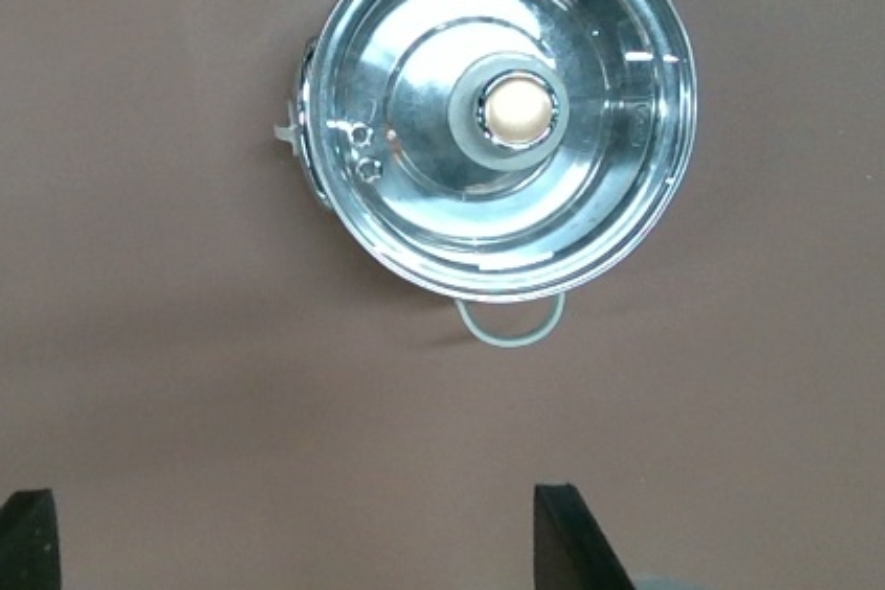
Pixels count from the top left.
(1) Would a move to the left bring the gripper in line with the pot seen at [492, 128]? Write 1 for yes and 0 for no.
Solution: 0
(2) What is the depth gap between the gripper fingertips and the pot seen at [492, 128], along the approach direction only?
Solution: It's 302 millimeters.
